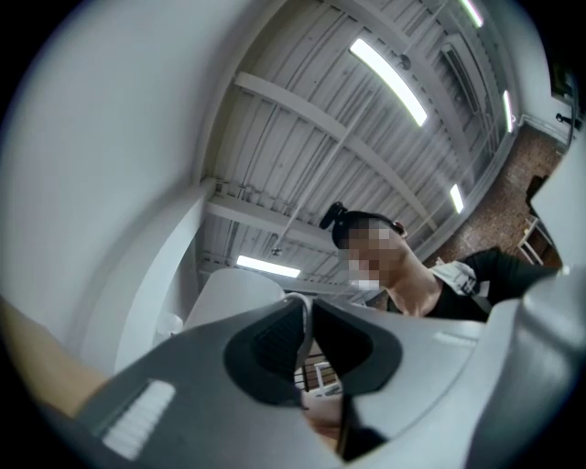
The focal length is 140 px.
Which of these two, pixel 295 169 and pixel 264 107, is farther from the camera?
pixel 295 169

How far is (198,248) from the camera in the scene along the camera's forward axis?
227.0 centimetres

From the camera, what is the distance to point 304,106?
1080 millimetres

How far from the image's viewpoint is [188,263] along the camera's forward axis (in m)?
1.953

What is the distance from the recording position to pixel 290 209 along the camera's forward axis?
2.185 meters

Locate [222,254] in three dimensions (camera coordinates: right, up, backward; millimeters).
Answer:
(-1595, -449, -2649)

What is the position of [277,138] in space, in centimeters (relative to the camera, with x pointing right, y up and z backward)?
(-26.0, 115.4, -148.2)

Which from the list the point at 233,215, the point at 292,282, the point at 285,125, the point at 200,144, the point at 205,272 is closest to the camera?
the point at 200,144

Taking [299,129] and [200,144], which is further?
[299,129]

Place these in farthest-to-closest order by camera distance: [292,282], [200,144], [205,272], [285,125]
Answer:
[292,282] > [205,272] > [285,125] > [200,144]

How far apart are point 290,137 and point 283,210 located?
3.496ft

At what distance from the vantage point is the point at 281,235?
6.589 feet

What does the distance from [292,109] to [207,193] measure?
4.420ft

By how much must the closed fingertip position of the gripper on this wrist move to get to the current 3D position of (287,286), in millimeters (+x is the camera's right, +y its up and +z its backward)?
(-314, -1310, -3248)

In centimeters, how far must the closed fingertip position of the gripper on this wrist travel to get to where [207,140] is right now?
164.8

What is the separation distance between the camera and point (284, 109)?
1.261 metres

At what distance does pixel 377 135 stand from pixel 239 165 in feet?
6.372

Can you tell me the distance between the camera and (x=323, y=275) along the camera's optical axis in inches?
142.96

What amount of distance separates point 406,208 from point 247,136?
315.2 cm

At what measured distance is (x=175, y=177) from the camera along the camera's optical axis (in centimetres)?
96.0

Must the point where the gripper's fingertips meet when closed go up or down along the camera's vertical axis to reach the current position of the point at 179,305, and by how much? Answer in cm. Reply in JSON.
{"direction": "down", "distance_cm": 121.6}

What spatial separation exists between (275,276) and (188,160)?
3007mm

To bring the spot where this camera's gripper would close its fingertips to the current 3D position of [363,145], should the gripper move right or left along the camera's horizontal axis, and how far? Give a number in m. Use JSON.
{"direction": "right", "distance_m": 0.769}

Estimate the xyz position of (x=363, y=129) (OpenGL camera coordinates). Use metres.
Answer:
(0.863, 1.378, -1.478)

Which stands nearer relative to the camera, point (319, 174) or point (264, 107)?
point (264, 107)

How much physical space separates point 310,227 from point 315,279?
1983 millimetres

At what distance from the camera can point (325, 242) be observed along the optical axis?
7.717 ft
